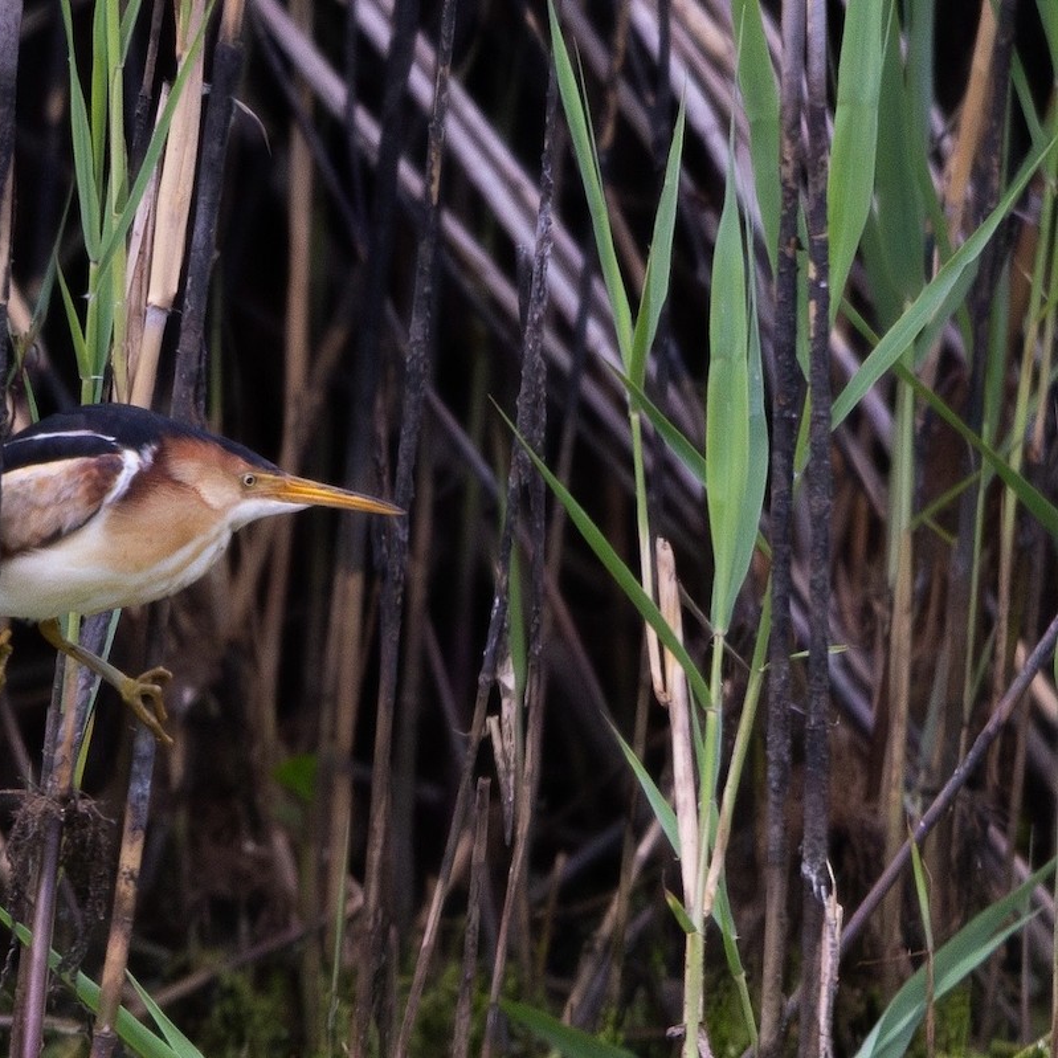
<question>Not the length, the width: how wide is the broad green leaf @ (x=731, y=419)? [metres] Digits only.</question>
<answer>0.024</answer>
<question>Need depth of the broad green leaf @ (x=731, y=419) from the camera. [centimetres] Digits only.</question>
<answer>109.2</answer>
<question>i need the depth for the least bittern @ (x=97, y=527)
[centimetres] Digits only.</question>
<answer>115.6</answer>
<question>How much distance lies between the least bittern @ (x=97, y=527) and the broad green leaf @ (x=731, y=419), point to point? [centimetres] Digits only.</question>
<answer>28.4</answer>
